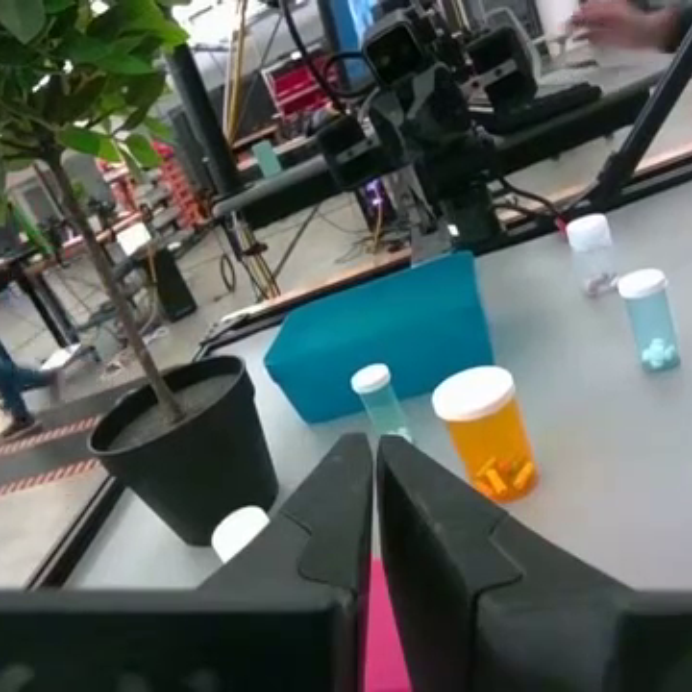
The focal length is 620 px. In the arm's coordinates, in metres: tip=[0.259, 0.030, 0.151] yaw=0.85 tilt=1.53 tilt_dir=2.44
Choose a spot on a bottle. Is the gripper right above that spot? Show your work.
Bottle: pixel (591, 243)
Where the gripper would land: below the picture
Offset right in the picture ≈ 0.158 m
Offset up in the picture ≈ 0.367 m
Picture right, in the arm's axes = (cos(yaw), sin(yaw)) = (cos(0.85), sin(0.85)) = (0.660, 0.751)
Picture up, in the arm's axes = (-sin(yaw), cos(yaw)) = (-0.751, 0.660)
Move = offset right × picture right + offset up × picture up = 0.158 × (0.660, 0.751) + 0.367 × (-0.751, 0.660) = (-0.171, 0.361) m
New position = tip + move = (0.259, 0.030) + (-0.171, 0.361) = (0.088, 0.391) m
Length of the move = √((-0.171)² + 0.361²) = 0.399 m
Lined up (within 0.02 m)? 0.399 ≥ 0.02, so no
